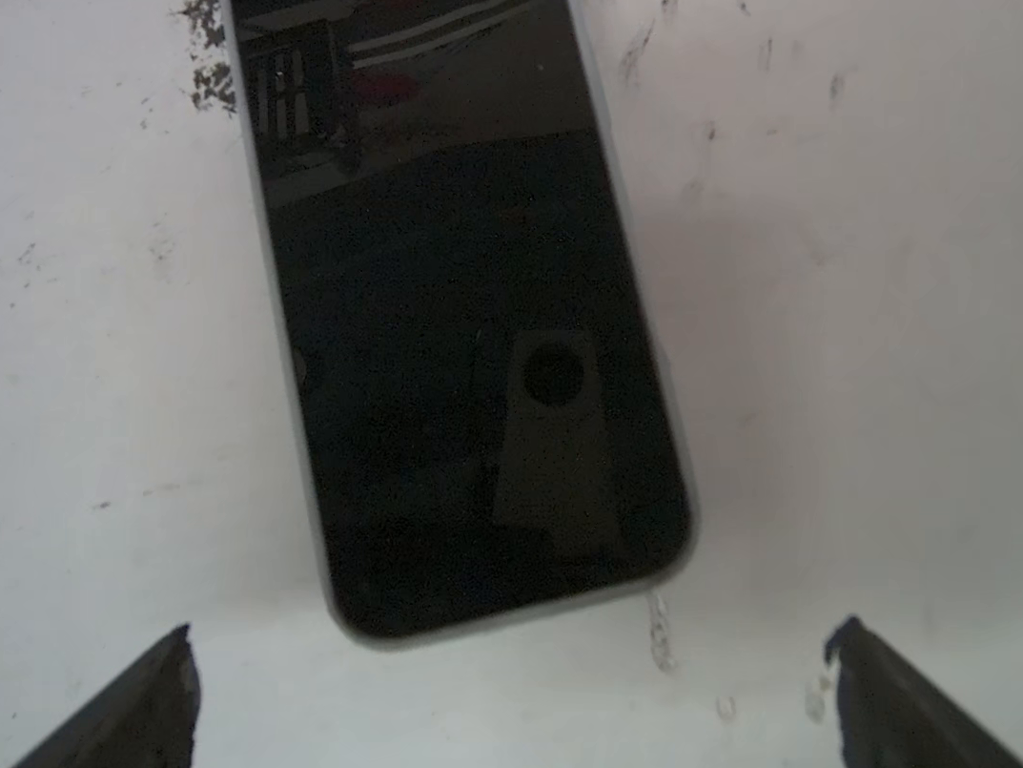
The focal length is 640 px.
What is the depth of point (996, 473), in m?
0.130
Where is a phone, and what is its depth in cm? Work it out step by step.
Pixel: (475, 372)
Edges: (271, 277), (618, 198)
Size in pixels = √((618 - 271)² + (277 - 198)²) = 356 px
Physical size ≈ 7.3 cm
Distance from the camera = focal length · physical size / size in pixels = 640 · 7.3 / 356 = 13.1 cm
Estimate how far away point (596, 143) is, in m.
0.131
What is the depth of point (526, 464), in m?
0.125
